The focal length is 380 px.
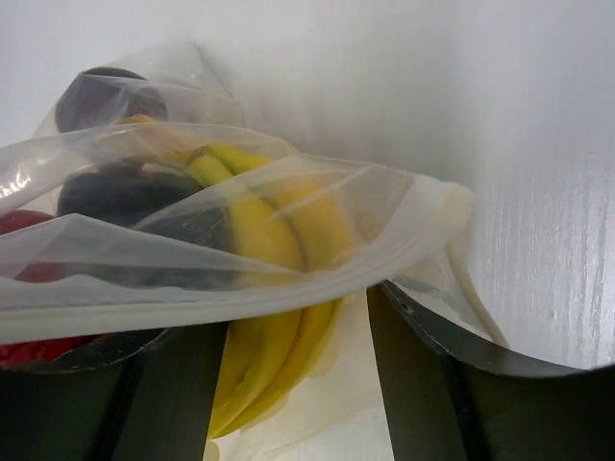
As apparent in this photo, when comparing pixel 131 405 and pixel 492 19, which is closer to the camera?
pixel 131 405

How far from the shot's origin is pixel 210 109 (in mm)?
202

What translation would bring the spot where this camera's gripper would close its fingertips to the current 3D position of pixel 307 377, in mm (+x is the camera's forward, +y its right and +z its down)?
(54, 4, 58)

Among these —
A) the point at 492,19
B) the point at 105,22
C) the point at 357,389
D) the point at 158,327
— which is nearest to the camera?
the point at 158,327

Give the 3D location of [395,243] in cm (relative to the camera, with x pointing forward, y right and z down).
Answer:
(15.8, 3.7, 0.4)

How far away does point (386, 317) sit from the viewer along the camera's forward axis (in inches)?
4.63

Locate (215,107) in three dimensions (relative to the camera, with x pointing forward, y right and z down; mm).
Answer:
(204, -50, -69)

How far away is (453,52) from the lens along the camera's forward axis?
157 millimetres

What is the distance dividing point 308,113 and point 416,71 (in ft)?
0.18

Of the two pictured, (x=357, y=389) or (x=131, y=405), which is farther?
(x=357, y=389)

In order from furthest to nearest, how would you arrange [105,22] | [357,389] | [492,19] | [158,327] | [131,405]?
[105,22] → [357,389] → [492,19] → [158,327] → [131,405]

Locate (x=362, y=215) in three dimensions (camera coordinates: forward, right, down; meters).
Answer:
(0.163, 0.024, -0.008)

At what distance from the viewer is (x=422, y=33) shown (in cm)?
16.2

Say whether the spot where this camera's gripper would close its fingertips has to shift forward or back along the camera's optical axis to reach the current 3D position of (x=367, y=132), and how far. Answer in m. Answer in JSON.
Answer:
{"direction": "forward", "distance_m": 0.028}

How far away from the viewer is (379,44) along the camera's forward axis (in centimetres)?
17.1

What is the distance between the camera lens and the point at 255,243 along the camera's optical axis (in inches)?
4.98

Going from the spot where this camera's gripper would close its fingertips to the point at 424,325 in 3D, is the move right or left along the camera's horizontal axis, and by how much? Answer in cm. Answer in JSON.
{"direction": "right", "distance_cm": 3.3}

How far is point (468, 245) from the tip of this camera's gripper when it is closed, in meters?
0.07

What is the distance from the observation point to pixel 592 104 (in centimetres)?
13.8

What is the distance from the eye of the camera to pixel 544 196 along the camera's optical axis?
147 millimetres

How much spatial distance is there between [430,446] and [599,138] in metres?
0.13

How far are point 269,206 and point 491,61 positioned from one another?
0.11 m

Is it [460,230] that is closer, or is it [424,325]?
[424,325]

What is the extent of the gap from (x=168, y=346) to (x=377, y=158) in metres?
0.13

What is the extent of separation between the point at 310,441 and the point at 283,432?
17mm

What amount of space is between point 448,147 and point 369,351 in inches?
4.06

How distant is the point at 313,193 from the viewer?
142mm
